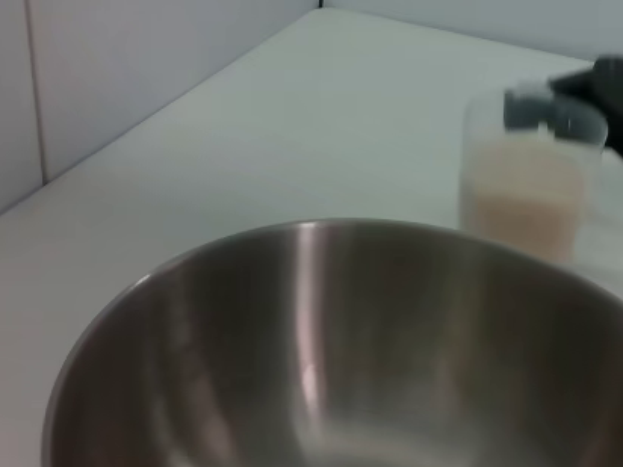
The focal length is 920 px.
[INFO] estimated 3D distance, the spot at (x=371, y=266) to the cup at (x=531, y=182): 12.4 cm
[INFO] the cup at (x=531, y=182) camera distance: 47.5 cm
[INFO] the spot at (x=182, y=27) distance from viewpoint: 64.9 cm
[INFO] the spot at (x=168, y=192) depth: 56.8 cm
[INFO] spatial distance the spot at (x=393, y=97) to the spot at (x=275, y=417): 36.7 cm
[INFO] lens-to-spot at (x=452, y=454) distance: 39.3 cm
